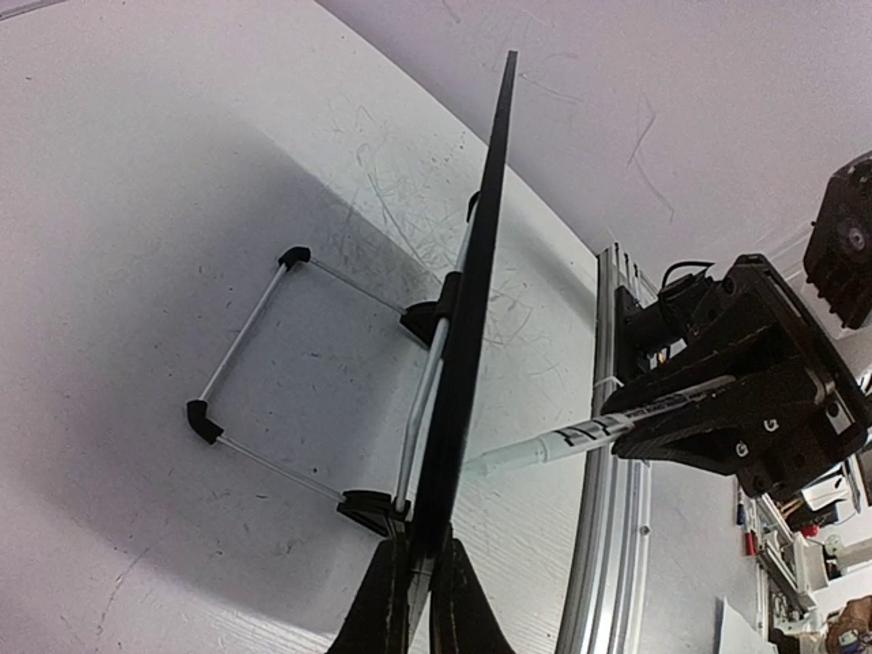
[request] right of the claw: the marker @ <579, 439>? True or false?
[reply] True.
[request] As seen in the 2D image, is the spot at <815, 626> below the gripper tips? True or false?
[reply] True.
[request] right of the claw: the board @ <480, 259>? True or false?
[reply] True.
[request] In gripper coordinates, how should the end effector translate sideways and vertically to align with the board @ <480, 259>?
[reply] Move the gripper 1.2 cm right and 5.5 cm up.
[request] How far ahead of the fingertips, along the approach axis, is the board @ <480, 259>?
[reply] About 3.4 cm along the axis.
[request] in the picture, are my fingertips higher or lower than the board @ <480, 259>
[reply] The fingertips are lower in the picture.
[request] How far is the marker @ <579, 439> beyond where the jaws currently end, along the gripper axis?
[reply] 5.7 cm forward.
